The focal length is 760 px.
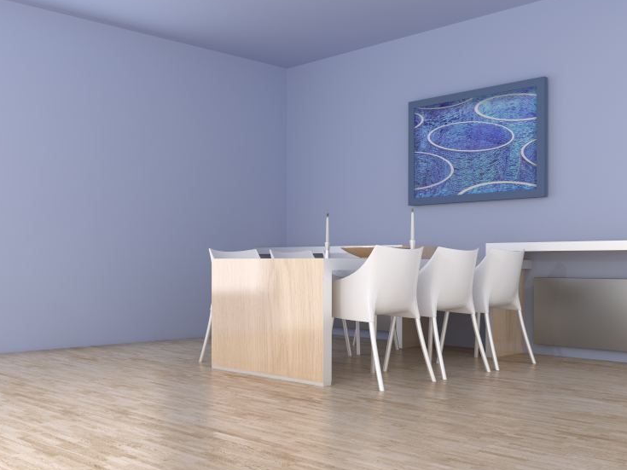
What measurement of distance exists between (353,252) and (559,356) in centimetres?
180

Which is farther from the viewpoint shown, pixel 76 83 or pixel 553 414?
pixel 76 83

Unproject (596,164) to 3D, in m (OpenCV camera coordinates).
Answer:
(2.03, -0.51, 5.60)

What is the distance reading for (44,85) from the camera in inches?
233

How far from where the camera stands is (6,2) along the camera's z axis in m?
5.72

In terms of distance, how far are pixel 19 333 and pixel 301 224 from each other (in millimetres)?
3038

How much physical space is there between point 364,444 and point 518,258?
2680 mm

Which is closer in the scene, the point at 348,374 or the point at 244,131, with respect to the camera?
the point at 348,374

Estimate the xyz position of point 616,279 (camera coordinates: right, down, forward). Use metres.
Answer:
(2.10, 0.31, 5.40)

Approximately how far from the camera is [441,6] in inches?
238

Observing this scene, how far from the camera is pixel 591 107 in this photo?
18.5 feet

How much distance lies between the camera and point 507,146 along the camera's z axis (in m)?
6.03

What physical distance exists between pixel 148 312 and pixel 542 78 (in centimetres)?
374

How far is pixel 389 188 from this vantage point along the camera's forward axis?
22.6ft

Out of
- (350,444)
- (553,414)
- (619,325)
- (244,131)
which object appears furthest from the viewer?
(244,131)

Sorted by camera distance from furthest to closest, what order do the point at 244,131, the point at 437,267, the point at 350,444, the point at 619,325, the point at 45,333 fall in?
the point at 244,131
the point at 45,333
the point at 619,325
the point at 437,267
the point at 350,444

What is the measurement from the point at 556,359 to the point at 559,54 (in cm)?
227

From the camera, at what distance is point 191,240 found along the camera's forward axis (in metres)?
6.92

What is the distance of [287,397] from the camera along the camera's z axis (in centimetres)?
384

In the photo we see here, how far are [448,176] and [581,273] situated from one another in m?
1.36

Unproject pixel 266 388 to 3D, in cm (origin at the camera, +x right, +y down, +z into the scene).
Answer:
(-26, 84, 413)

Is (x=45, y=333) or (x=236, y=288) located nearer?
(x=236, y=288)

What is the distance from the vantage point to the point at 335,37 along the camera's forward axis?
683cm
